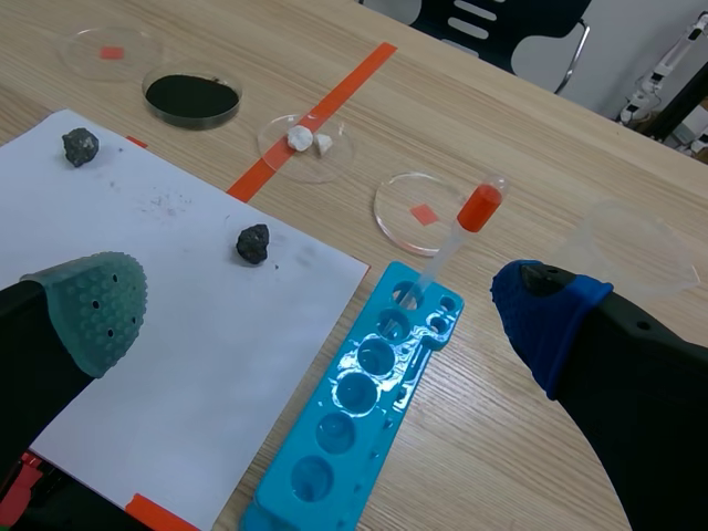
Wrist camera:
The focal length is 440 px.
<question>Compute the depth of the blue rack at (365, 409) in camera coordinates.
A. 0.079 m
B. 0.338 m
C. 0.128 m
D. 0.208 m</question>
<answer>D. 0.208 m</answer>
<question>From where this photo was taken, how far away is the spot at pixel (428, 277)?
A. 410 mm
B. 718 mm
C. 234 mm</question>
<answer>C. 234 mm</answer>
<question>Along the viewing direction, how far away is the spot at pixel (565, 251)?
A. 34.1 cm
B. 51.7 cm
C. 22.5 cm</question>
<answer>A. 34.1 cm</answer>
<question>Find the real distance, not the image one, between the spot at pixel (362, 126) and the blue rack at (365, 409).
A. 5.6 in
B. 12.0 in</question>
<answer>B. 12.0 in</answer>
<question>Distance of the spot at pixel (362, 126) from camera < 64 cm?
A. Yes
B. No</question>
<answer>A. Yes</answer>
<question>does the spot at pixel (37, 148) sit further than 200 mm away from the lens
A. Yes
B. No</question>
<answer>A. Yes</answer>
